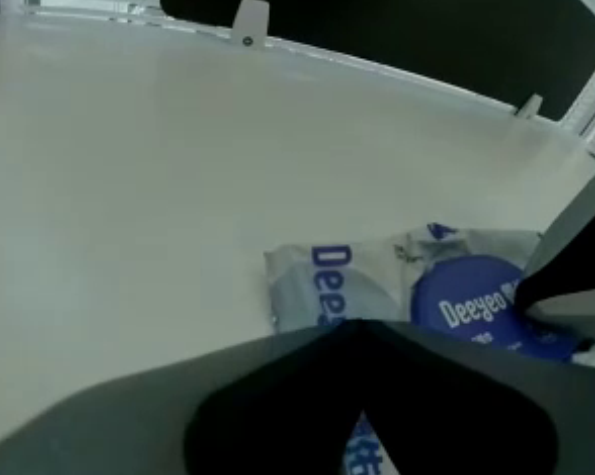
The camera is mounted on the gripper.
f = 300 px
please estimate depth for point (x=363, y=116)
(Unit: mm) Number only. 270
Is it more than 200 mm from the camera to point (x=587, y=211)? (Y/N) N
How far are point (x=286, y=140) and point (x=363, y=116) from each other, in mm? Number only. 99
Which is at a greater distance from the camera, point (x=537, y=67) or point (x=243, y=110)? point (x=537, y=67)
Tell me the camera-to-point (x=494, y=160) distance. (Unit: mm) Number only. 294
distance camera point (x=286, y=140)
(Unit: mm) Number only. 216
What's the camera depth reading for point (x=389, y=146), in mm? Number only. 247
